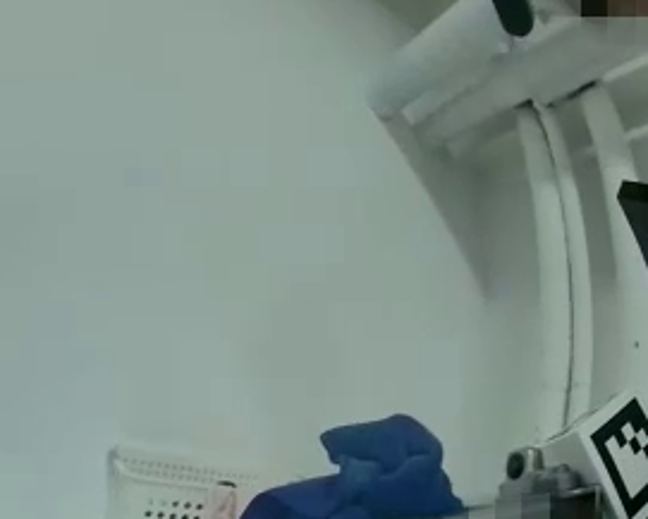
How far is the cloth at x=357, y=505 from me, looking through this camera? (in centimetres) About 17.9 cm from the camera.
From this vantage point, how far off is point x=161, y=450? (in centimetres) It's about 52.2 cm away.
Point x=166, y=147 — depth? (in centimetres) Close to 71.5 cm.
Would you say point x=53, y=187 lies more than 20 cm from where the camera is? yes
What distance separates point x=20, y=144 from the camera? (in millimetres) That's 535 mm.
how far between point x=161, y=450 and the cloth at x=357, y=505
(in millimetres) Straight line: 492 mm.
